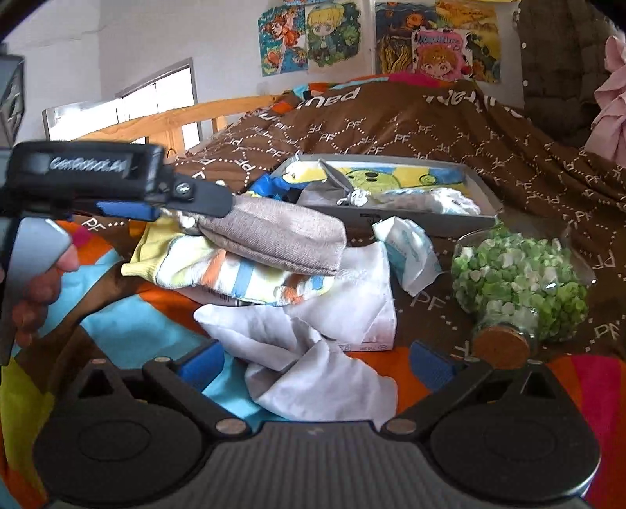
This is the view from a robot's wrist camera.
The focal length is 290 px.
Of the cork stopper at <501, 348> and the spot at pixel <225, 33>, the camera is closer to the cork stopper at <501, 348>.
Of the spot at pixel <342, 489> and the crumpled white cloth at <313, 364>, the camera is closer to the spot at pixel <342, 489>.
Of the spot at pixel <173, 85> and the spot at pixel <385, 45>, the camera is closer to the spot at pixel <385, 45>.
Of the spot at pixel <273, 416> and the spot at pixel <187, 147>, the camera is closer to the spot at pixel <273, 416>.
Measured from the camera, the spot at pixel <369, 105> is 64.8 cm away.
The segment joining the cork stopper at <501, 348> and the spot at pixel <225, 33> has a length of 168.3 cm.
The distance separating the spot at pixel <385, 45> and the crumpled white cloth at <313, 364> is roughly 124.3 cm.
